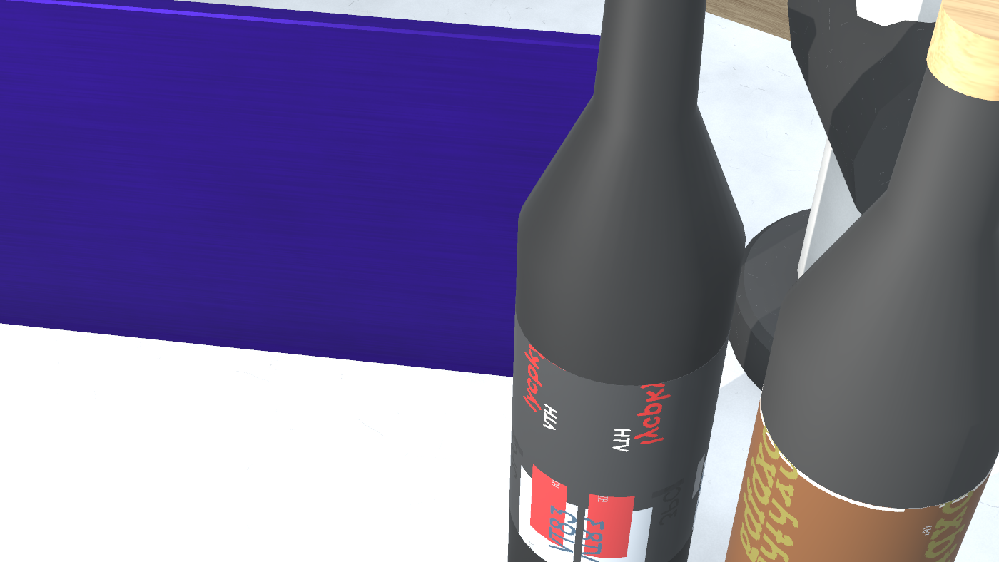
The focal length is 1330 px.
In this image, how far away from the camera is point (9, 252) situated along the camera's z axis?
625 millimetres

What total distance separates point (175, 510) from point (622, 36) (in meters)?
0.321

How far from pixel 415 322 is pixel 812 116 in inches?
12.63

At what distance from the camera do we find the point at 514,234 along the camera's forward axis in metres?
0.571

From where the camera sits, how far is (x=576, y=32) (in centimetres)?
88.0

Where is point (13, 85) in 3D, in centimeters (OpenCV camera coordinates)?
(-19.8, -7.9, 54.2)

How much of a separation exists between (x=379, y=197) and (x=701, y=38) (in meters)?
0.209

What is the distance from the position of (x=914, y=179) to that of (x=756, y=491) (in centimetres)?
13.5

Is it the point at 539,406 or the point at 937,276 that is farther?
the point at 539,406

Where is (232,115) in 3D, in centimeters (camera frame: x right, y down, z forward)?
(-10.8, -6.7, 53.9)

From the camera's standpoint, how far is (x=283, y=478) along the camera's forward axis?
0.602 metres

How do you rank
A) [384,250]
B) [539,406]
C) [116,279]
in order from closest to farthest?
[539,406]
[384,250]
[116,279]

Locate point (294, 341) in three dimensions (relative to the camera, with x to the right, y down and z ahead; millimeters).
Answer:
(-100, 29, 648)

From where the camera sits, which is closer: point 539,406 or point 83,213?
point 539,406

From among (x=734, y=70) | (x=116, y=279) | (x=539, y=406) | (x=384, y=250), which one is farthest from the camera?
(x=734, y=70)

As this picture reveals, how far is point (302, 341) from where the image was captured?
2.124ft

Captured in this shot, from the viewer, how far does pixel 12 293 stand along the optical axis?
2.129ft

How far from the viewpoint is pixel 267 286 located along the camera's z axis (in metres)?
0.619

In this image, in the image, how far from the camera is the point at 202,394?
0.638 m

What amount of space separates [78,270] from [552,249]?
0.974 ft

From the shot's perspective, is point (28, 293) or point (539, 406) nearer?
point (539, 406)

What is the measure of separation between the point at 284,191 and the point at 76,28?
107mm

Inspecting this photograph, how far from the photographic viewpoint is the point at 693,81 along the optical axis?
395 millimetres
